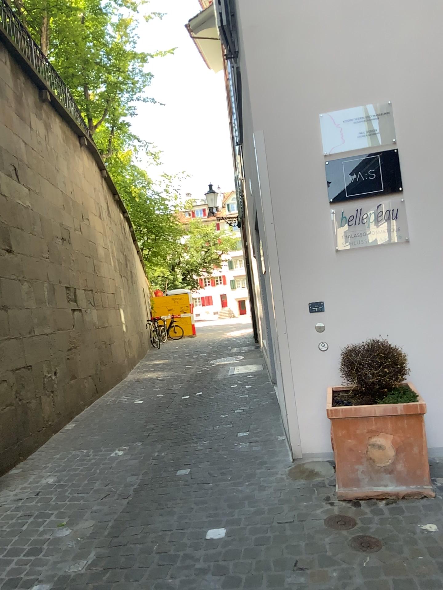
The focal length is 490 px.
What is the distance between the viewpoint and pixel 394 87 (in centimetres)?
347

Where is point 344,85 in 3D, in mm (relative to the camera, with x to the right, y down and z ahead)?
(883, -1515, 3555)

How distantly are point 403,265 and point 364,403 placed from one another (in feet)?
3.45

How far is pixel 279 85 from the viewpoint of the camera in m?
3.66

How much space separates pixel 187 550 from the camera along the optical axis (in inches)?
101

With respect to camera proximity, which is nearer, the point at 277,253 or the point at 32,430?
the point at 277,253

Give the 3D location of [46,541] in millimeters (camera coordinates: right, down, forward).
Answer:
(-1044, 1472, 2893)

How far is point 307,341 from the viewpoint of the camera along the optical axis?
3.60 meters

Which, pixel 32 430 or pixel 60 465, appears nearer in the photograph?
pixel 60 465

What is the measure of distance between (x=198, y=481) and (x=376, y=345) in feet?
5.16

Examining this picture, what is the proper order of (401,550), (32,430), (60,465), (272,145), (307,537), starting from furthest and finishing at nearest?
(32,430), (60,465), (272,145), (307,537), (401,550)

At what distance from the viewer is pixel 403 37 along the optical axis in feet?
11.4

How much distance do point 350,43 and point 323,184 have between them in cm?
103

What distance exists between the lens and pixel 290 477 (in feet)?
10.9

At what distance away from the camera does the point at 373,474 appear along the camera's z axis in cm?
290

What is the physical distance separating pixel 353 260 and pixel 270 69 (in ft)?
5.15

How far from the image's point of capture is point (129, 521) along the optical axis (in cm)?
301

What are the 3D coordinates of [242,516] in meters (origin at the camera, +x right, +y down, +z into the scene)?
(0.12, 1.30, 2.86)

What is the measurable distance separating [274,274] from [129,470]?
194 centimetres

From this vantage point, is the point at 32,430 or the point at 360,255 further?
the point at 32,430

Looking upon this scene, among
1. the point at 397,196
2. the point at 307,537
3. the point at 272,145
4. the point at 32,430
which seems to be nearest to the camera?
the point at 307,537

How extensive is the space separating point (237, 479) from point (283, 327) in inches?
44.7

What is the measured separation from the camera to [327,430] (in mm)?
3500
